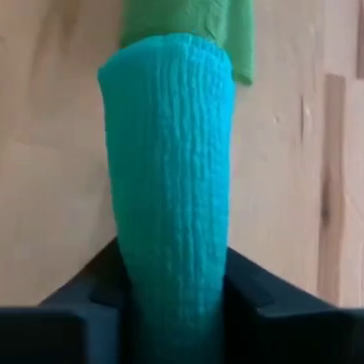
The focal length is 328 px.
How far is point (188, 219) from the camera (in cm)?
6.7
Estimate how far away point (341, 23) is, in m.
0.156
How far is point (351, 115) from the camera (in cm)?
14.5
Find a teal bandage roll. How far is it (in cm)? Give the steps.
Pixel: (170, 172)
Endpoints: (113, 208), (228, 194)
Apparent span = sqrt((228 - 113)**2 + (208 - 194)**2) = 116 px
Physical span ~ 2.6 cm
Depth = focal length * physical span / apparent span = 328 * 2.6 / 116 = 7.4 cm
